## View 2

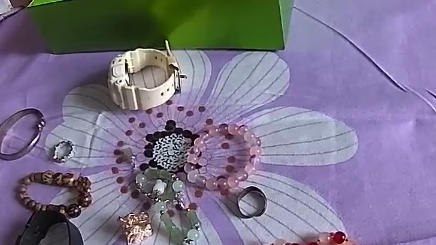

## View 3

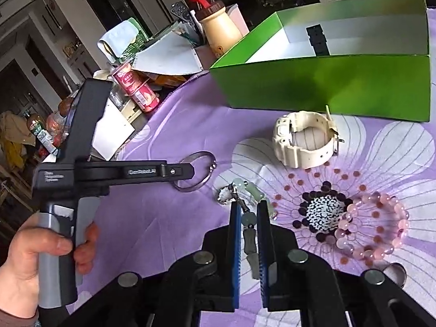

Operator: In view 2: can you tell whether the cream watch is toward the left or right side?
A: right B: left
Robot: B: left
